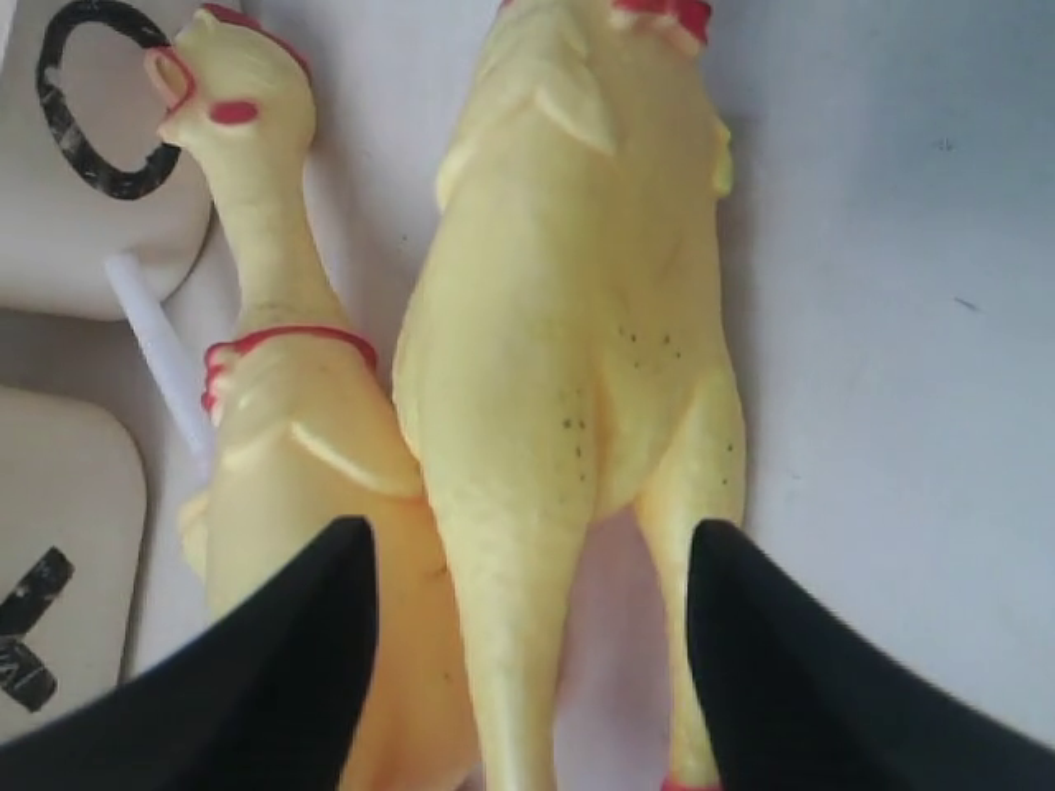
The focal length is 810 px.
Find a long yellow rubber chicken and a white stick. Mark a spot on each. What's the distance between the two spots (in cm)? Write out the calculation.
Long yellow rubber chicken: pixel (566, 383), depth ≈ 16.3 cm
White stick: pixel (167, 358), depth ≈ 28.3 cm
Gap in the image plane ≈ 13.3 cm
Depth gap = 28.3 - 16.3 = 12.0 cm
Distance = √(gap in the image plane² + depth gap²) = √(13.3² + 12.0²) = 17.9 cm
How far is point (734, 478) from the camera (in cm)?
19.9
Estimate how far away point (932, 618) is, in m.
0.187
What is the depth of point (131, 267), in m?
0.295
